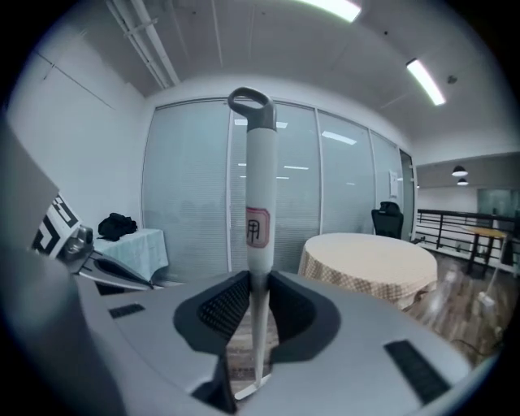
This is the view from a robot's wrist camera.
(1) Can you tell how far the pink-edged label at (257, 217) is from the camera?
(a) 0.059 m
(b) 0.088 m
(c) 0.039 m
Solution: (b)
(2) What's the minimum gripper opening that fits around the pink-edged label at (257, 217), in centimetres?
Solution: 1.7 cm
